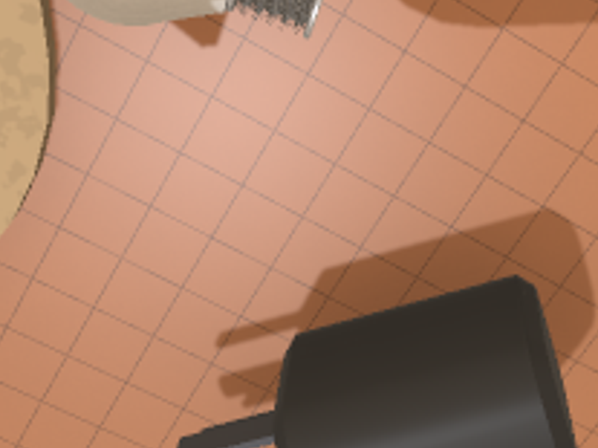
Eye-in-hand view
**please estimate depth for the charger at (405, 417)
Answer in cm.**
16.9

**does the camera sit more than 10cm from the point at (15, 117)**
Yes

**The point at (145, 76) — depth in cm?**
18.5

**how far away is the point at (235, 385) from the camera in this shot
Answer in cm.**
20.8

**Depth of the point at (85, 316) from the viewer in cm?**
20.5

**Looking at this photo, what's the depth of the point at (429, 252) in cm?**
19.4

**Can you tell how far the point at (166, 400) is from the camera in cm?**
21.1

